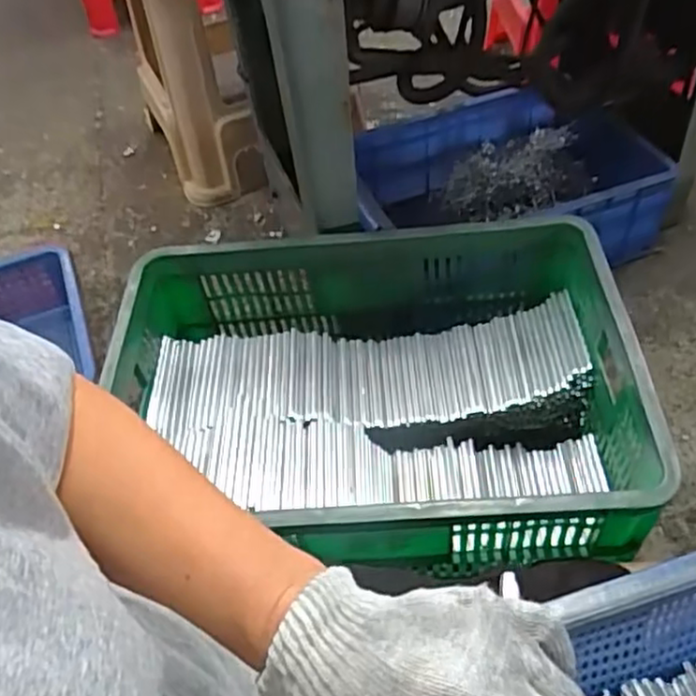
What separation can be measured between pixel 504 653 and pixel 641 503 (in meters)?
0.44

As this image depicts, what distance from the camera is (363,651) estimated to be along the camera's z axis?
25.6 centimetres

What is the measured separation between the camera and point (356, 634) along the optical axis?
265mm

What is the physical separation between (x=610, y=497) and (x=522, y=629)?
0.41 meters

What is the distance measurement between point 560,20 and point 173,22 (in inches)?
27.71

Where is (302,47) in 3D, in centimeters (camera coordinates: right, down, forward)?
(-5.7, -37.9, 87.2)

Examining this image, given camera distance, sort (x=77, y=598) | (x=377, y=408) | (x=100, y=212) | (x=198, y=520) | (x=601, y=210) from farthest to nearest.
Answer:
(x=100, y=212)
(x=601, y=210)
(x=377, y=408)
(x=198, y=520)
(x=77, y=598)

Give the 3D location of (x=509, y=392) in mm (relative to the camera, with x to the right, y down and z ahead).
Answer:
(209, 58, 875)

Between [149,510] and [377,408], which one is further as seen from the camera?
[377,408]

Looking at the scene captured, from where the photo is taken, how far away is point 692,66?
111.5 cm

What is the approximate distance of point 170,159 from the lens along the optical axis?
5.149 ft

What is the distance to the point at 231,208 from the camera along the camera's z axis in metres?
1.47

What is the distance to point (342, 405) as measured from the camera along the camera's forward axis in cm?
91.9

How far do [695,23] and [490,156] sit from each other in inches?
15.67

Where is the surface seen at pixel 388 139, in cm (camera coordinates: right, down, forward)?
(7.5, -38.1, 125.4)

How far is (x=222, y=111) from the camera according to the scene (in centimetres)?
137.3

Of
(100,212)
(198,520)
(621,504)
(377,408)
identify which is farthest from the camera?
(100,212)

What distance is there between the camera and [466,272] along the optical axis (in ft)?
3.23

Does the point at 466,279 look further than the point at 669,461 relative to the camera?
Yes

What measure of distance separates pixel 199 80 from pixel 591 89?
0.74m

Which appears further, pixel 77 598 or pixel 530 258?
pixel 530 258

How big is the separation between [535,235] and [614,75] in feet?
1.40

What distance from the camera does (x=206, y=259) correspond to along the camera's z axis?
0.96 meters
